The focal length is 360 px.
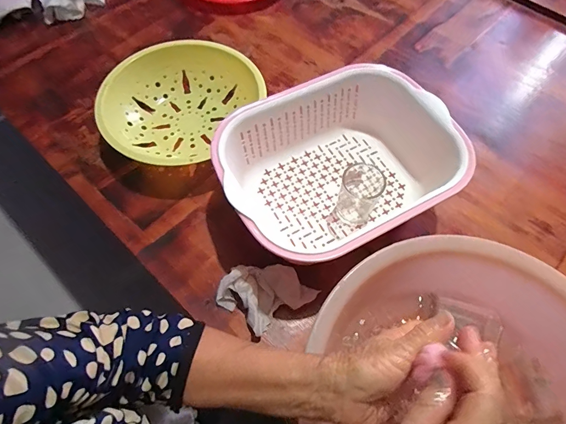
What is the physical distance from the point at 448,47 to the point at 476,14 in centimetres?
12.9

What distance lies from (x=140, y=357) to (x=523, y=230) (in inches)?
20.81

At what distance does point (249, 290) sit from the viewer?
0.45 meters

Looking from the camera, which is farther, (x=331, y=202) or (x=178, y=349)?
(x=331, y=202)

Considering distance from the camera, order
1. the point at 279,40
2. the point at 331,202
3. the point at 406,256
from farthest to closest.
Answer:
the point at 279,40 → the point at 331,202 → the point at 406,256

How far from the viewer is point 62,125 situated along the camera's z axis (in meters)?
0.61

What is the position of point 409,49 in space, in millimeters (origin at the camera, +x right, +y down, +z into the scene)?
(248, -319, 701)

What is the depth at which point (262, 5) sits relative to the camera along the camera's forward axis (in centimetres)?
75.3

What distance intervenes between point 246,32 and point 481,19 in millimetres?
486

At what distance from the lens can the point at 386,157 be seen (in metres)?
0.57

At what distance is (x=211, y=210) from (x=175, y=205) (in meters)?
0.05

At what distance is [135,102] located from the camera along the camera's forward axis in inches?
23.78

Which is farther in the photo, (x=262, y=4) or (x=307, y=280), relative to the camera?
(x=262, y=4)

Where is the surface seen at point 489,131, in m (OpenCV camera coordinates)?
(0.350, -0.137, 0.606)

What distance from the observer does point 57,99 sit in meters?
0.64

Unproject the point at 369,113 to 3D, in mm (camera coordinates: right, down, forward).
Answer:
(134, -153, 556)

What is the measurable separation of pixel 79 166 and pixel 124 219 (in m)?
0.13

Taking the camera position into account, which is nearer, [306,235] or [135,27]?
[306,235]

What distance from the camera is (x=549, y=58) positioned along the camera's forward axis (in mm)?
686

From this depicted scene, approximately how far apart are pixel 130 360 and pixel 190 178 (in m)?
0.32

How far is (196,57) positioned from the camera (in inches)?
24.69

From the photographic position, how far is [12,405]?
21.0 centimetres

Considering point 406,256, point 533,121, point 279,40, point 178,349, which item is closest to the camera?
point 178,349
